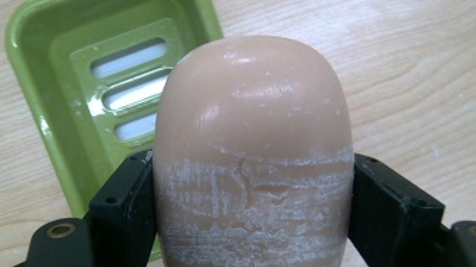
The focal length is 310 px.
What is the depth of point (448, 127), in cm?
17.4
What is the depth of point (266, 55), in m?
0.071
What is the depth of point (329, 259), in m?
0.076
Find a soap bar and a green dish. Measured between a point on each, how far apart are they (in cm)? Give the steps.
Soap bar: at (254, 157), depth ≈ 6.8 cm
Green dish: at (70, 37), depth ≈ 14.9 cm
Offset in the image plane ≈ 10.2 cm
Depth offset = 14.9 - 6.8 = 8.1 cm
Total distance = √(offset in the image plane² + depth offset²) = √(10.2² + 8.1²) = 13.0 cm
